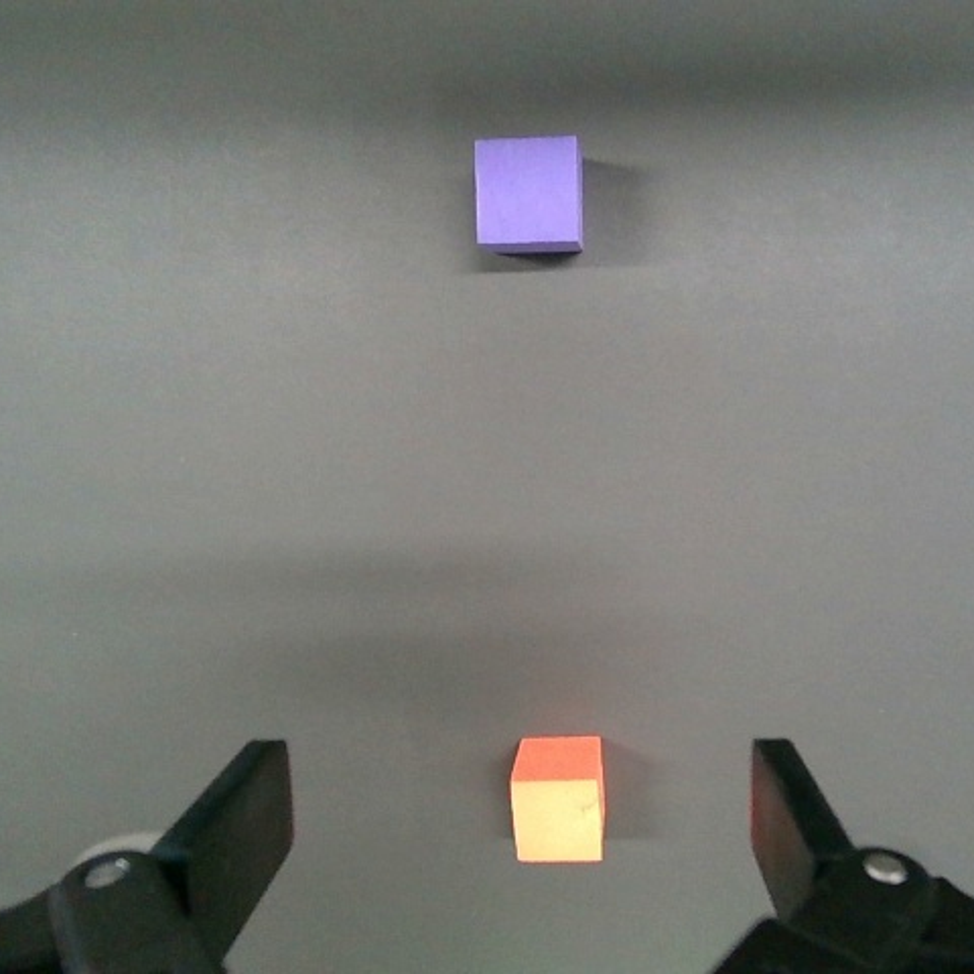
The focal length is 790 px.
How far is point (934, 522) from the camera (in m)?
0.54
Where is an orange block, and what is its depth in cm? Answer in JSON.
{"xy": [559, 786], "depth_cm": 53.7}
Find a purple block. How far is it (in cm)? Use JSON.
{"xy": [526, 177], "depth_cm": 46.7}
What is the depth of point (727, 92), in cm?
50.4
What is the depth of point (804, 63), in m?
0.50
